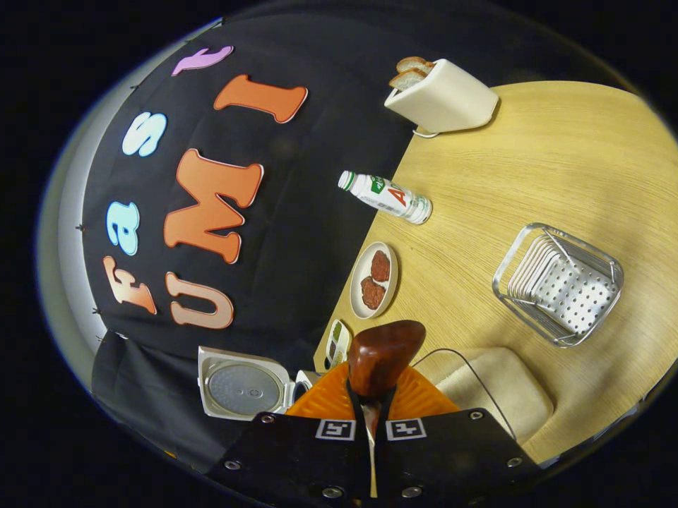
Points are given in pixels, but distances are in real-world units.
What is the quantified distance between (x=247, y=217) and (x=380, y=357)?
0.725 meters

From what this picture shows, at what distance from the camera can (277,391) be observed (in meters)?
0.451

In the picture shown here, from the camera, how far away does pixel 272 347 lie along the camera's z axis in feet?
3.310

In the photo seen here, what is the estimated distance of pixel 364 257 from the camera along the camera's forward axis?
0.647 meters

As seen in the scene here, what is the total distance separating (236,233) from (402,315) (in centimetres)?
60.5

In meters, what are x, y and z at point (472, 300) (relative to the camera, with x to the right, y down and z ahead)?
(0.185, 0.075, 0.270)

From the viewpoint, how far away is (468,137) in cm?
35.3

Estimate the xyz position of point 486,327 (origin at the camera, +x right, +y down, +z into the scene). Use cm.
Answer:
(18.7, 10.9, 23.1)

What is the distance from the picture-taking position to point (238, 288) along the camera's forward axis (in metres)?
0.821

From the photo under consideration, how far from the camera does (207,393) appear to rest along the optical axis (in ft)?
1.223

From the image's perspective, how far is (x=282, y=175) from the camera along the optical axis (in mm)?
660

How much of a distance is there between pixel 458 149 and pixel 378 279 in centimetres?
39.2

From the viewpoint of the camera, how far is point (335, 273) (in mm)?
858

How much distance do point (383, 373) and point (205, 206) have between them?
776 mm

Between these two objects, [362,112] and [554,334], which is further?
[362,112]

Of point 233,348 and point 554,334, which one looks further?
point 233,348

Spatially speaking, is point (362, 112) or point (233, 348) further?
point (233, 348)

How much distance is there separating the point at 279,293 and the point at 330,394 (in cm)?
81.9

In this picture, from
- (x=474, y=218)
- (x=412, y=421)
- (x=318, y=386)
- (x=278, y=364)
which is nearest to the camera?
(x=412, y=421)

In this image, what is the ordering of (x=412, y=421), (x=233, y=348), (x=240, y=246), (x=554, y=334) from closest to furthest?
(x=412, y=421) → (x=554, y=334) → (x=240, y=246) → (x=233, y=348)

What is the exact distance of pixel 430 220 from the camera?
1.398 feet

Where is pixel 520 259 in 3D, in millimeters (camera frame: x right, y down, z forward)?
(219, 6, 210)

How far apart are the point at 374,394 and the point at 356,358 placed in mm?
25
